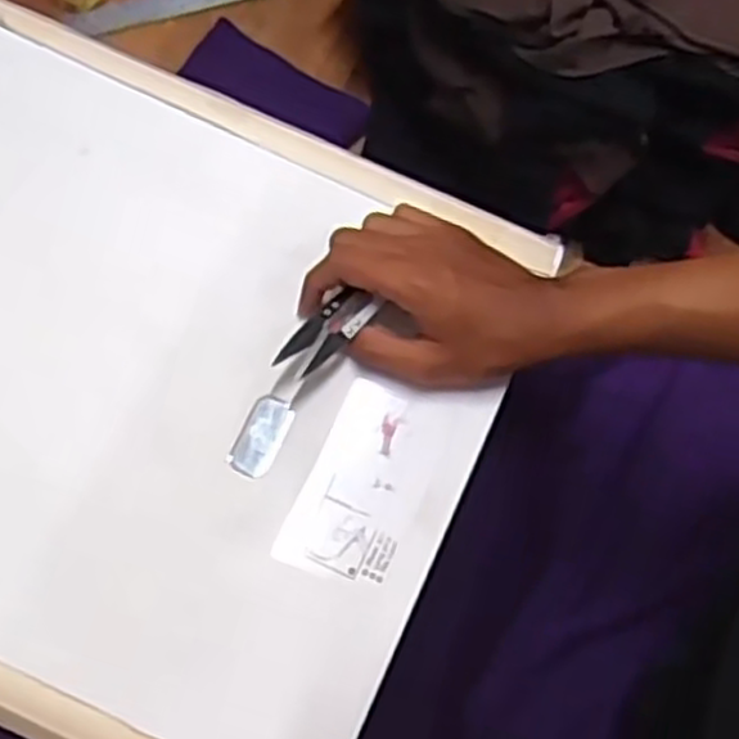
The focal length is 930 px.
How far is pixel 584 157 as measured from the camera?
2.304ft

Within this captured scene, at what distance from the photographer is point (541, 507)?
689mm

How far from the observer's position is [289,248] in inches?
22.98

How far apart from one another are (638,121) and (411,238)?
9.15 inches

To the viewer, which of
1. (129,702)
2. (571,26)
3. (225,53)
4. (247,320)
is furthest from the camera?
(225,53)

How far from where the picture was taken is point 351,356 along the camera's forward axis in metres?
0.553

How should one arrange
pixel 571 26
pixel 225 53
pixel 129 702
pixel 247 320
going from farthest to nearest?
pixel 225 53 > pixel 571 26 > pixel 247 320 > pixel 129 702

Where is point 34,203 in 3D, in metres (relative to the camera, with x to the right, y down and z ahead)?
(-0.213, -0.105, 0.584)

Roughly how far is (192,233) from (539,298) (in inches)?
8.65

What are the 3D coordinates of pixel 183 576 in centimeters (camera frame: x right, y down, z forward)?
(-10.6, 11.7, 51.5)

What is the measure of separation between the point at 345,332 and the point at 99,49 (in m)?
0.262

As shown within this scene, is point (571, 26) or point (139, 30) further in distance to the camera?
point (139, 30)

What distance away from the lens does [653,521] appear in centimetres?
69.1

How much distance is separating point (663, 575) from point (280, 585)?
31.7cm

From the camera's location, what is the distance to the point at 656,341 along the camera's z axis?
51.2 cm

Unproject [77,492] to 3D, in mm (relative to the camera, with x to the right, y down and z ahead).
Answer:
(-168, 71, 521)

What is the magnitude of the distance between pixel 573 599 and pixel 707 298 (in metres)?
0.285

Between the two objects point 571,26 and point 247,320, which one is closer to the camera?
point 247,320

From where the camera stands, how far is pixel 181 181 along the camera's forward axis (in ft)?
1.944

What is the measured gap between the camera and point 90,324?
0.565 m

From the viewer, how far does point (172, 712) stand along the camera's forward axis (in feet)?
1.620

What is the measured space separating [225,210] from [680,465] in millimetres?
374
